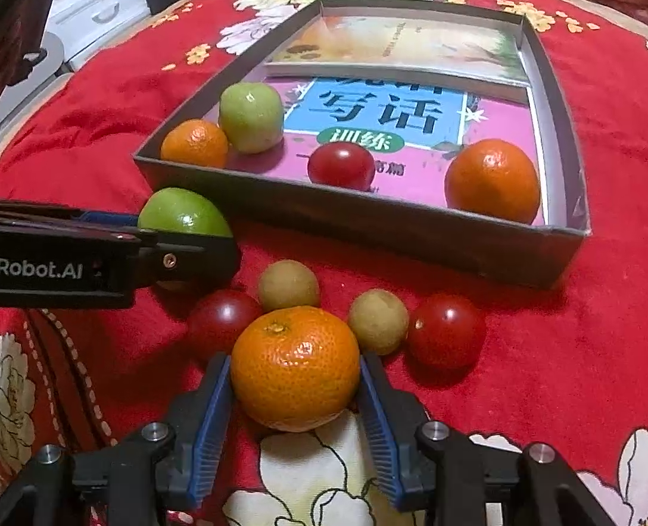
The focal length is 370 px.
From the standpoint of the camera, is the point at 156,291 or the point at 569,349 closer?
the point at 569,349

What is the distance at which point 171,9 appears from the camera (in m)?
0.584

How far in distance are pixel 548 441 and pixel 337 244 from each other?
0.119 meters

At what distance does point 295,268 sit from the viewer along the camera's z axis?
145 millimetres

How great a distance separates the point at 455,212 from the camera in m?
0.122

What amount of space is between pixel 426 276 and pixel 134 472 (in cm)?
12.6

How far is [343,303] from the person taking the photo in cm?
14.7

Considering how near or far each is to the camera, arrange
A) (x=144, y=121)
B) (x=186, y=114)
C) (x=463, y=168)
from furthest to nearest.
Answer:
1. (x=144, y=121)
2. (x=186, y=114)
3. (x=463, y=168)

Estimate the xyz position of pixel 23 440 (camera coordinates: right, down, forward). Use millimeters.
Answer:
(-162, 98, 131)

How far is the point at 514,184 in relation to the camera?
12.1 centimetres

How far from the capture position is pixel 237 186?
15.7 centimetres

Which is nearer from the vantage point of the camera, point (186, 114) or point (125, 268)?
point (125, 268)

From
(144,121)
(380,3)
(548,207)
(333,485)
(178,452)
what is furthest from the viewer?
(380,3)

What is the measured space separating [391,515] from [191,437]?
0.235 ft

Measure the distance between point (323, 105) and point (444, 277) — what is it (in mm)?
147

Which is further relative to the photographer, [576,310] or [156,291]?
[156,291]

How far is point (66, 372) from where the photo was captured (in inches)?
5.53

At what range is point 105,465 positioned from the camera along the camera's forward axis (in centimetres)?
6.3

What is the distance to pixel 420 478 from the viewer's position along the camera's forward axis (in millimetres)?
65

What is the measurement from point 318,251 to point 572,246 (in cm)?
10.6

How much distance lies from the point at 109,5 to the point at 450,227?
1.593 m

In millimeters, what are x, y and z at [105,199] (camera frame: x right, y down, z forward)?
(-141, -42, 205)

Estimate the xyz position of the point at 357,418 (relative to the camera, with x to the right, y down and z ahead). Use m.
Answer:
(0.012, 0.055, 0.120)
